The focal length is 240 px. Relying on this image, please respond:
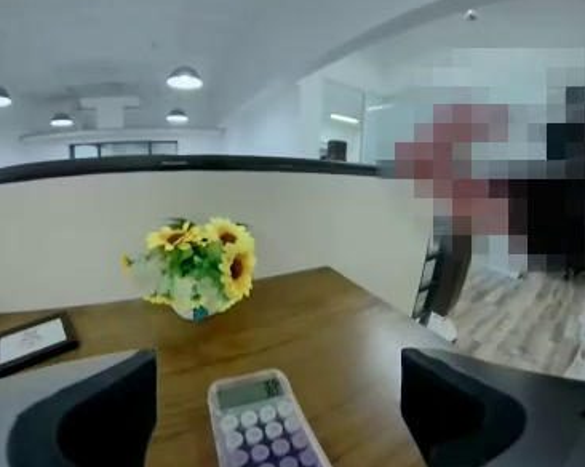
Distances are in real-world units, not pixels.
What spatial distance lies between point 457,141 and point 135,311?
0.523 m

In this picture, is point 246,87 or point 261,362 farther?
point 246,87

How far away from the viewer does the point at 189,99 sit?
5.164m

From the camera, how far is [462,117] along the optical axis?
4.74 inches

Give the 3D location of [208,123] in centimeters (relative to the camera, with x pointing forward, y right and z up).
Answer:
(566.6, -213.6, 282.5)

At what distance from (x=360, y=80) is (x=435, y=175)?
4.267 meters

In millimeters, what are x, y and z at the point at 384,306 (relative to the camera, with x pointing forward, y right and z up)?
(478, 193, -152)

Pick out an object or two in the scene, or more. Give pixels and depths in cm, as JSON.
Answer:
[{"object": "calculator", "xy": [267, 445], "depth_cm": 18.0}]

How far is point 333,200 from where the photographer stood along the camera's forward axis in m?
0.621

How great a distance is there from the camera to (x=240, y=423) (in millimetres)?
201

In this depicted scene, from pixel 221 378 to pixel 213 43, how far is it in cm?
502.0

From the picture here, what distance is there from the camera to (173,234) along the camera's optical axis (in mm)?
398

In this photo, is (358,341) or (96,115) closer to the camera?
(358,341)

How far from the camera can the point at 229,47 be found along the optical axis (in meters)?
3.690

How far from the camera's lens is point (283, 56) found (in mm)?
2762

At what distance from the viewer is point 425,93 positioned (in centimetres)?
296.0

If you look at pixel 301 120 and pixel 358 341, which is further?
pixel 301 120

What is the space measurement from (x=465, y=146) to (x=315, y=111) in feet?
11.472
